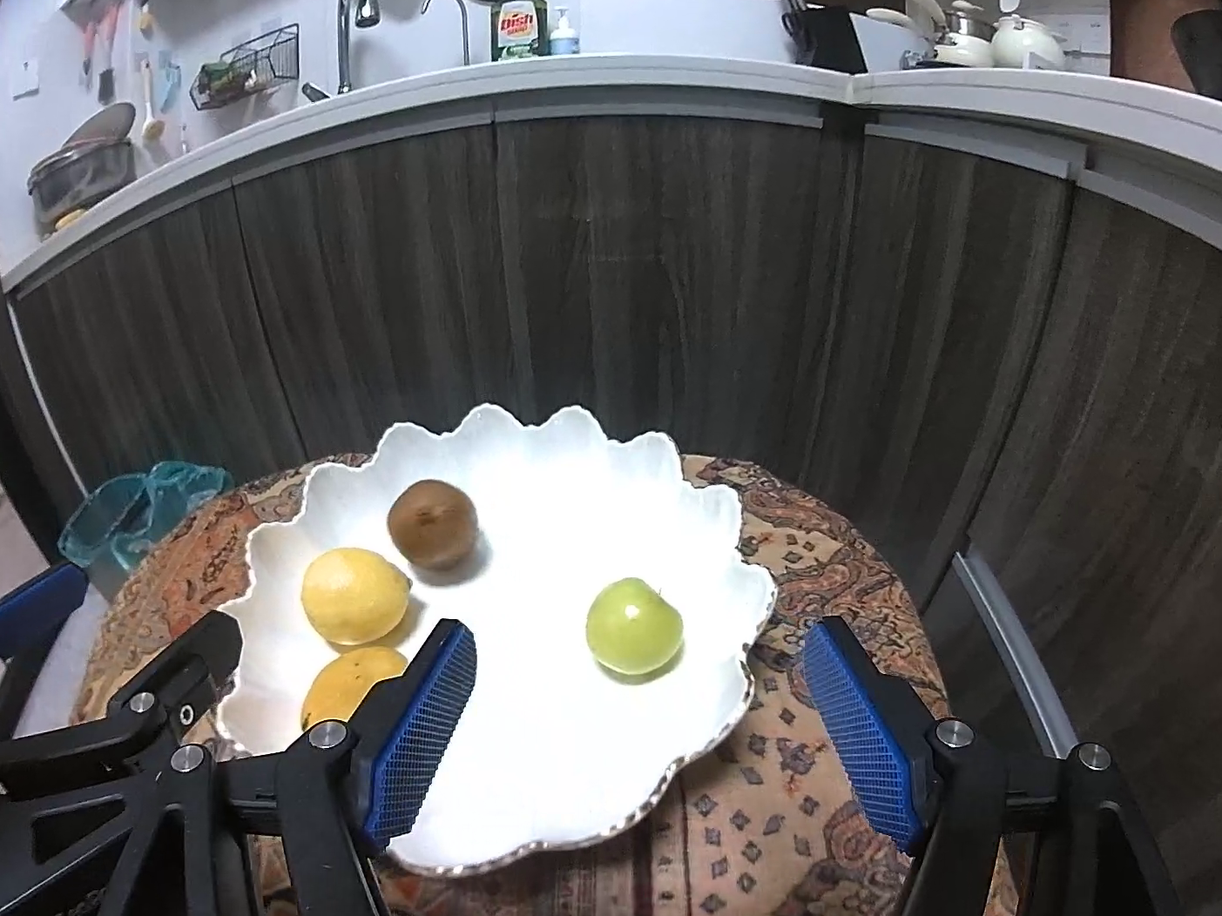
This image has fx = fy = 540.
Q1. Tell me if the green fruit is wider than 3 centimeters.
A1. Yes.

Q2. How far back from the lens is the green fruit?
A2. 24.2 centimeters.

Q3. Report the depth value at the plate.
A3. 23.5 centimeters.

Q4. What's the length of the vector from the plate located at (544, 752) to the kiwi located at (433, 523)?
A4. 13.8 centimeters.

